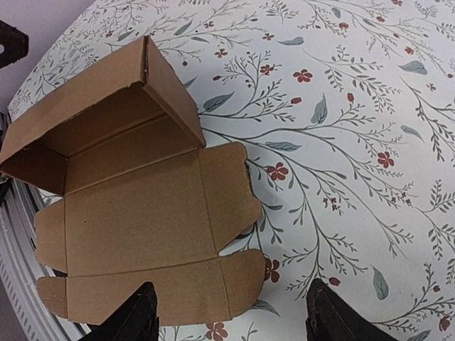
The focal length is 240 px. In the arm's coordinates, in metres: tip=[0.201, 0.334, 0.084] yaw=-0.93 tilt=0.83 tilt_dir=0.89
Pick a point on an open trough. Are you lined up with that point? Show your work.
Open trough: pixel (106, 135)
Spot straight below the gripper: (255, 279)
Offset right in the picture ≈ -0.154 m
Offset up in the picture ≈ 0.137 m
Picture right, in the arm's axes = (cos(yaw), sin(yaw)) = (cos(-0.93), sin(-0.93)) = (0.598, -0.802)
Picture up, in the arm's axes = (-sin(yaw), cos(yaw)) = (0.802, 0.598)
Move = offset right × picture right + offset up × picture up = -0.154 × (0.598, -0.802) + 0.137 × (0.802, 0.598) = (0.018, 0.205) m
Target = tip + move = (0.201, 0.334) + (0.018, 0.205) = (0.219, 0.539) m
Distance to move = √(0.018² + 0.205²) = 0.206 m
Lined up (within 0.02 m)? 0.206 ≥ 0.02, so no
